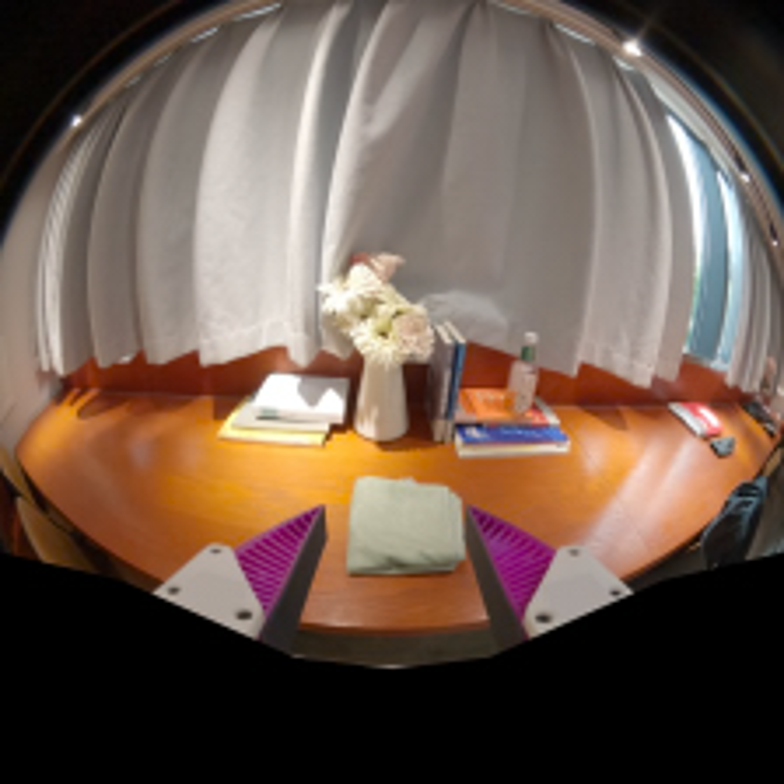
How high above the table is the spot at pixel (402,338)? It's 0.259 meters up.
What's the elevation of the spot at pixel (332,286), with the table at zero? It's 0.342 meters up.
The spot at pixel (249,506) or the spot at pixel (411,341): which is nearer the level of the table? The spot at pixel (249,506) is lower.
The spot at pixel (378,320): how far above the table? It's 0.284 meters up.
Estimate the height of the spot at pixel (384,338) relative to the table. It's 0.256 meters up.
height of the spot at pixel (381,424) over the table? It's 0.044 meters up.
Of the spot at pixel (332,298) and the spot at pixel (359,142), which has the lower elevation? It's the spot at pixel (332,298).
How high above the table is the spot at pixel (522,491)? Its height is 0.000 meters.
